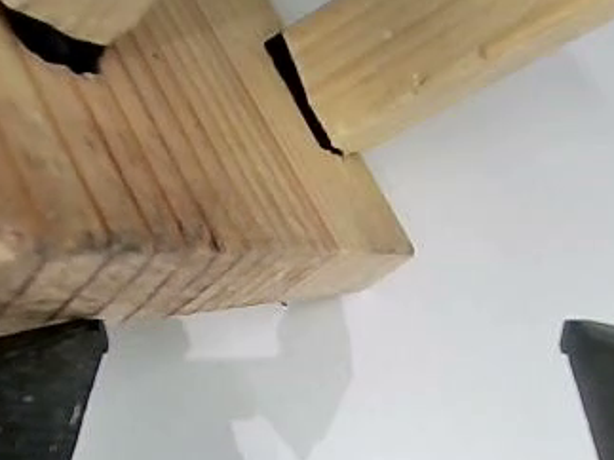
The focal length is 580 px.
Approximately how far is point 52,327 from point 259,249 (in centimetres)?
3.8

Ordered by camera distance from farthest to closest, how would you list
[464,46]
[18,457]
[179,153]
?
[464,46], [179,153], [18,457]

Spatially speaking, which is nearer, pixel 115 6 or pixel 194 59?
pixel 115 6

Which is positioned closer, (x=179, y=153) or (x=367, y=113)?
(x=179, y=153)

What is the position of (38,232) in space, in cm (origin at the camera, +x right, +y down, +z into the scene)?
(-3.3, 0.1, 7.6)

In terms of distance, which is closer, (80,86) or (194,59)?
(80,86)

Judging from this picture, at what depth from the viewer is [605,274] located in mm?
187

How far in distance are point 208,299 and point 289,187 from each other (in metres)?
0.033

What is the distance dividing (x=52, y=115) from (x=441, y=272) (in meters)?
0.127

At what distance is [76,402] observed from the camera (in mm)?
88

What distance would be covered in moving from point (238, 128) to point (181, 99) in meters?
0.017

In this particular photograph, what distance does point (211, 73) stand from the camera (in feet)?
0.448

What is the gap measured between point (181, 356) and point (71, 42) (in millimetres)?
95

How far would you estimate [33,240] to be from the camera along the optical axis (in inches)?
2.96

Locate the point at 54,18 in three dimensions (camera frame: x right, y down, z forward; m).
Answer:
(-0.037, -0.031, 0.094)

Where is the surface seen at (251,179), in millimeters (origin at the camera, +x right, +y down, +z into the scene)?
(-11, -10, 123)

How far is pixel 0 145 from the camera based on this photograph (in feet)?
0.257

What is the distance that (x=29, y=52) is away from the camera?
91mm

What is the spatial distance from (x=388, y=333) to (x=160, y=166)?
0.324ft

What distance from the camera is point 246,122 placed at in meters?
0.138

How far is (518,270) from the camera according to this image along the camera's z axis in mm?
184

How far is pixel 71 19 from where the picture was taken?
0.095 meters

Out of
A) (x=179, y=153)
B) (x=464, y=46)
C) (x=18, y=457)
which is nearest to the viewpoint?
(x=18, y=457)
